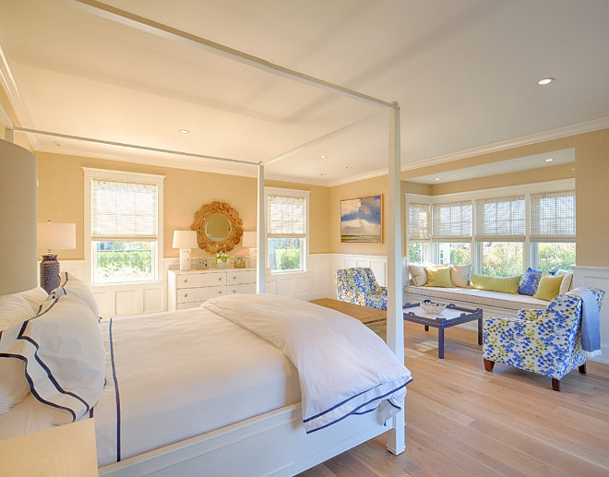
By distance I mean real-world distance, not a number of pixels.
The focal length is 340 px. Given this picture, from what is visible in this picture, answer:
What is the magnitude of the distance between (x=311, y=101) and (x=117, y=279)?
4.06 m

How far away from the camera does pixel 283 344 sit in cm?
201

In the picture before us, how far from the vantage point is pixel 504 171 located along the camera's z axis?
5387 millimetres

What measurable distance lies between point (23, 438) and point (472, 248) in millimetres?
6451

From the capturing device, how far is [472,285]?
5711 mm

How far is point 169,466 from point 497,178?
19.9 ft

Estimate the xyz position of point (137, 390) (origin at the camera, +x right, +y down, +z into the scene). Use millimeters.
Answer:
(-760, 694, 1536)

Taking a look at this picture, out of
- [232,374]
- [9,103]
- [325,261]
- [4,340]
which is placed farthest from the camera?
[325,261]

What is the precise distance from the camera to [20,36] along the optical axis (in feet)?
7.00

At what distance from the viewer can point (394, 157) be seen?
228cm

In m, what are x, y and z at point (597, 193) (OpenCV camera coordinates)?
(3.28, -0.51, 3.77)

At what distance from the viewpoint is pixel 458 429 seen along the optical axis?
2537 mm

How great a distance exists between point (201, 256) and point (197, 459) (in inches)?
180

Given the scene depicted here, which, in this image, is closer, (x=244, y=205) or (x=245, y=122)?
(x=245, y=122)

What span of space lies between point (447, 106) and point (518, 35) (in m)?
1.13

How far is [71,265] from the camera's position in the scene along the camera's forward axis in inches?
189

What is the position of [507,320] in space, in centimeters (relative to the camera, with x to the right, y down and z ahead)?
(206, 83, 341)

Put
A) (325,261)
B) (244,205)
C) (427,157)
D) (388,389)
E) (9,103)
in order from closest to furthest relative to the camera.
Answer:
(388,389), (9,103), (427,157), (244,205), (325,261)

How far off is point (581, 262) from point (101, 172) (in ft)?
21.1

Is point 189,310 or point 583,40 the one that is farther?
point 189,310

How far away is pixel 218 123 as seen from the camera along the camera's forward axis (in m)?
3.77

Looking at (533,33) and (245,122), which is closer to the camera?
(533,33)

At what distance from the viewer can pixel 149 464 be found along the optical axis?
143 cm
